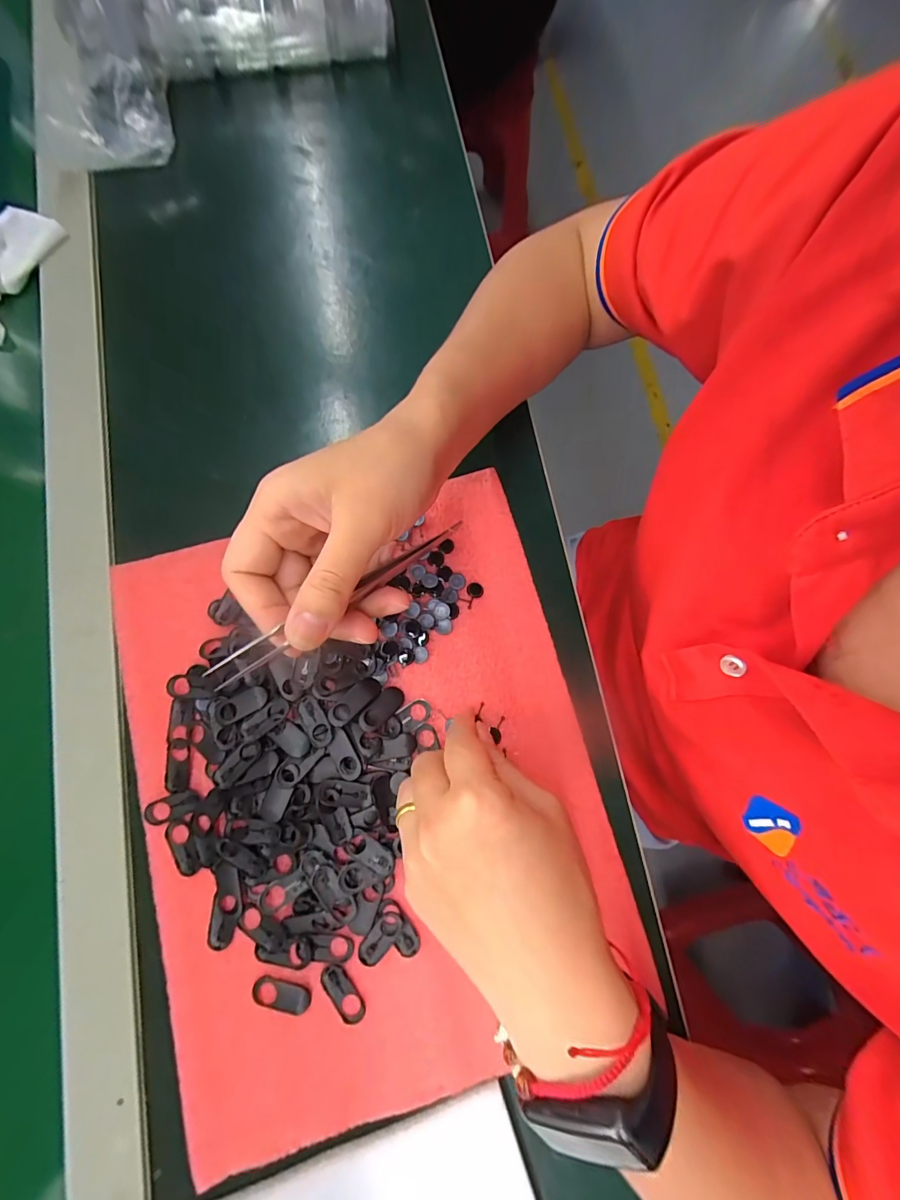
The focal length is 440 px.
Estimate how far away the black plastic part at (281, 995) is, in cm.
24.2
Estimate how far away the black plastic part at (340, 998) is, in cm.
24.3
